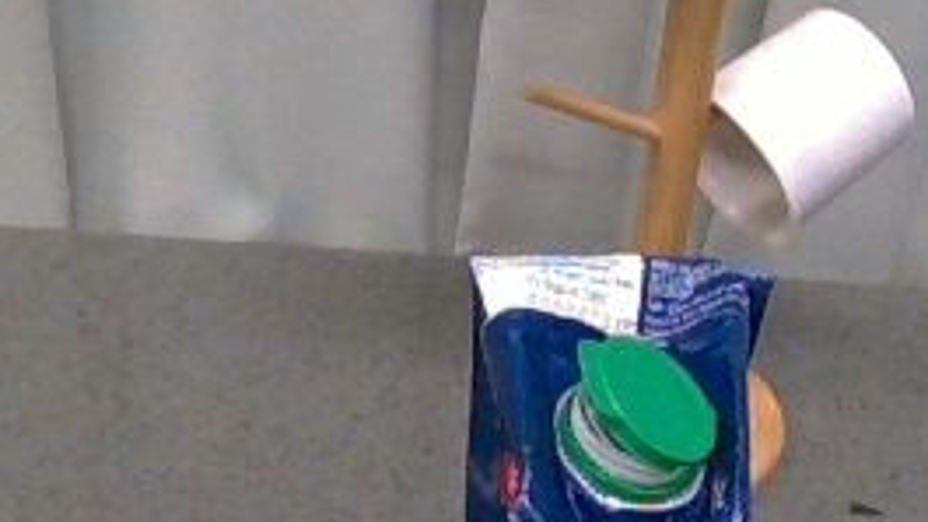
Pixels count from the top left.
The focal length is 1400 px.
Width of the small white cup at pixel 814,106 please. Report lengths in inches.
2.4
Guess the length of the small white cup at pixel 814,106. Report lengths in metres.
0.089
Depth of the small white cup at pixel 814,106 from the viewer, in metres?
0.512
